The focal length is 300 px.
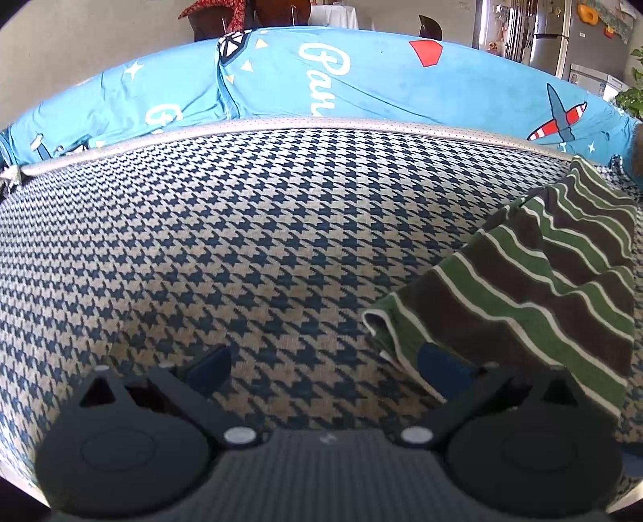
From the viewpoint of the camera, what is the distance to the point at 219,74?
0.39 meters

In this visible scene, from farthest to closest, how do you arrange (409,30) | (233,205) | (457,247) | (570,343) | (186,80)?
(409,30)
(186,80)
(233,205)
(457,247)
(570,343)

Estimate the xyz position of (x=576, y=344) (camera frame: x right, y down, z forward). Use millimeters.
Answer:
(186, 51, 163)

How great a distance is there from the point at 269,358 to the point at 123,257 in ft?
0.63

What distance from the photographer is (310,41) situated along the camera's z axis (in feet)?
1.23

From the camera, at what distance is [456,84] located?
40.0 centimetres

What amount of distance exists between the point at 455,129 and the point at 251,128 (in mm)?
335

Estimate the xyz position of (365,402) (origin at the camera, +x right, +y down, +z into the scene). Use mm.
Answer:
(21, 70, 156)

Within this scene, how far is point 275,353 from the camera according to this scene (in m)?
0.18

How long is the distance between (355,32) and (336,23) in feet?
4.96

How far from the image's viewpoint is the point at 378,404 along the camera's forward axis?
0.15 meters

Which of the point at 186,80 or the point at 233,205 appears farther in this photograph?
the point at 186,80

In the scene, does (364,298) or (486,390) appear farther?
(364,298)

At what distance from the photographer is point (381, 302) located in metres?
0.19

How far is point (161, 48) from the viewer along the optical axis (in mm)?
1131

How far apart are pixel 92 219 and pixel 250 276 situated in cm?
25.9

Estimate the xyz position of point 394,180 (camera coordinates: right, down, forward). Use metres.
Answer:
(0.074, -0.109, 0.318)

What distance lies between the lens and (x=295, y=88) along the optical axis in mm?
415

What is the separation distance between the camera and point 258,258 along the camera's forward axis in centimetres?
24.2

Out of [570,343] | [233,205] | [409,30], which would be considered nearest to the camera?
[570,343]

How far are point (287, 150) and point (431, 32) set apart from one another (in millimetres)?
2470

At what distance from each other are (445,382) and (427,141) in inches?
15.70

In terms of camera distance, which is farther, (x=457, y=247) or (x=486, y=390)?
(x=457, y=247)
